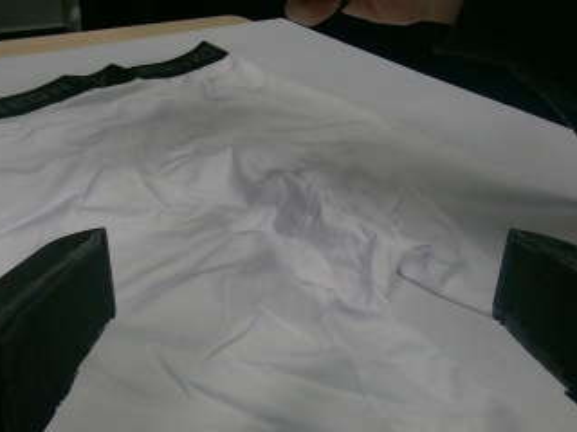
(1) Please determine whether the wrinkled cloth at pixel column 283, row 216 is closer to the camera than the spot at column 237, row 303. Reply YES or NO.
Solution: NO
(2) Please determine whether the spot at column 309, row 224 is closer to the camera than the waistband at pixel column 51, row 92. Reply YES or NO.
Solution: YES
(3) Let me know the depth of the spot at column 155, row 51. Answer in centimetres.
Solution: Maybe 43.2 cm.
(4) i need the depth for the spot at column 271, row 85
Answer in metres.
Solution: About 0.418 m from the camera.
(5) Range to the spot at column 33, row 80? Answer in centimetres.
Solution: Looks like 32.7 cm.
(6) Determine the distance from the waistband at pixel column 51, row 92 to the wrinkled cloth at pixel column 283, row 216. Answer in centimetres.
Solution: That's roughly 21.9 cm.
